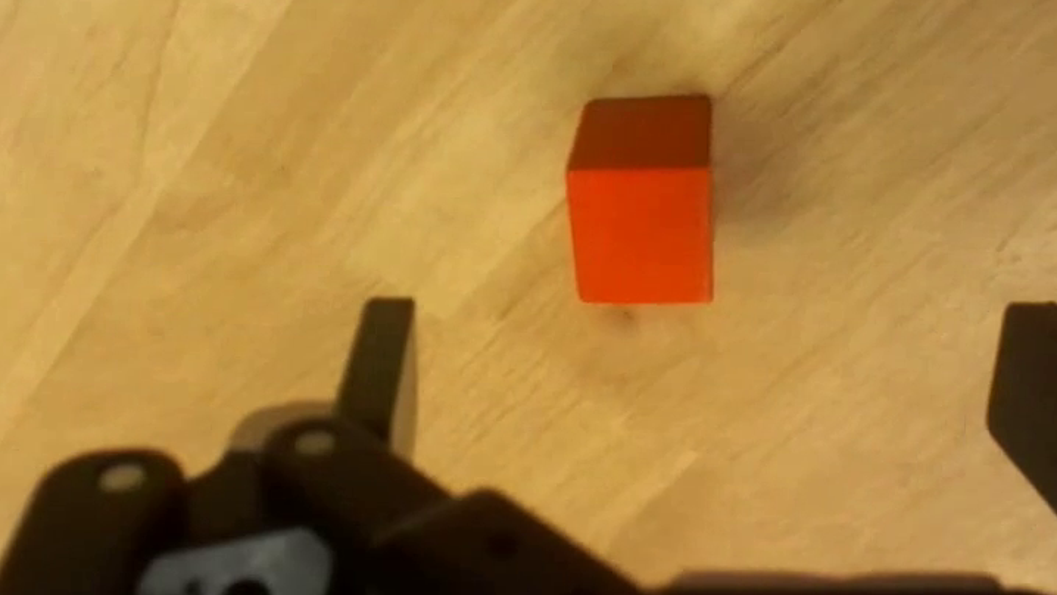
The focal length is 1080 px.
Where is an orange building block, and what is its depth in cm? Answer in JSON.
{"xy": [642, 142], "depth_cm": 21.9}
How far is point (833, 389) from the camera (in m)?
0.267
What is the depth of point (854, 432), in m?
0.273
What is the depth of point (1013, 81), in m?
0.219
